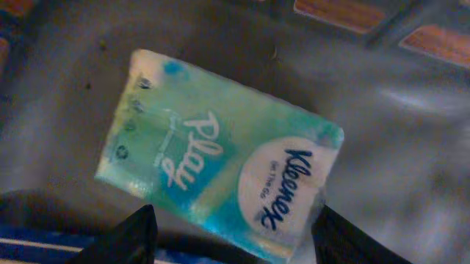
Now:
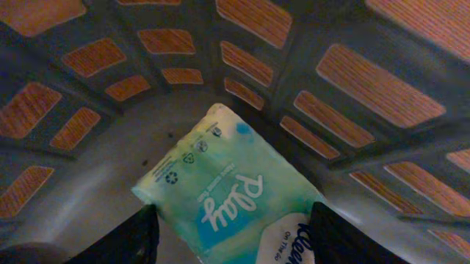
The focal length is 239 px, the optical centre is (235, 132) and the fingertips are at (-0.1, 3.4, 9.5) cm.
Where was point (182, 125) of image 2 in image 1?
[112, 34]
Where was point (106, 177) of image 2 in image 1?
[49, 113]
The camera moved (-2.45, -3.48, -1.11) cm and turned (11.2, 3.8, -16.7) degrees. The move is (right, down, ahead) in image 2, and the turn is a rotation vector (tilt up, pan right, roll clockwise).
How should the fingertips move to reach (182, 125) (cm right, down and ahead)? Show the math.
In image 1: (112, 34)
Lens distortion: small
Corrected for the turn = (112, 34) rotated by (-11.2, -3.8, 16.7) degrees = (127, 51)
Parallax in y = 51 − 125 = -74 px
Pixels from centre = 51 − 132 = -81 px
Depth = (focal length × move down − pixels from centre × move ahead) ÷ parallax = (239 × (-3.48) − (-81) × (-1.11)) ÷ (-74) = (-831.72 − 89.91) ÷ (-74) = -921.63 ÷ (-74) = 12.5 cm
Right of the camera = (x − centre x) × depth ÷ focal length = (182 − 235) × 12.5 ÷ 239 = -2.8 cm
Down from the camera = (y − centre y) × depth ÷ focal length = (125 − 132) × 12.5 ÷ 239 = -0.4 cm
From the fingertips = (right, down, depth) − fingertips = (-2.8, -0.4, 12.5) − (-0.1, 3.4, 9.5) = (-2.7, -3.8, 3.0) cm
Would the fingertips close on that exact spot? no
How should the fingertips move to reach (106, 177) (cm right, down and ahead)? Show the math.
In image 1: (49, 113)
Lens distortion: small
Corrected for the turn = (49, 113) rotated by (-11.2, -3.8, 16.7) degrees = (33, 102)
Parallax in y = 102 − 177 = -75 px
Pixels from centre = 102 − 132 = -30 px
Depth = (focal length × move down − pixels from centre × move ahead) ÷ parallax = (239 × (-3.48) − (-30) × (-1.11)) ÷ (-75) = (-831.72 − 33.3) ÷ (-75) = -865.02 ÷ (-75) = 11.5 cm
Right of the camera = (x − centre x) × depth ÷ focal length = (106 − 235) × 11.5 ÷ 239 = -6.2 cm
Down from the camera = (y − centre y) × depth ÷ focal length = (177 − 132) × 11.5 ÷ 239 = 2.2 cm
From the fingertips = (right, down, depth) − fingertips = (-6.2, 2.2, 11.5) − (-0.1, 3.4, 9.5) = (-6.1, -1.2, 2.0) cm
Would the fingertips close on that exact spot? no
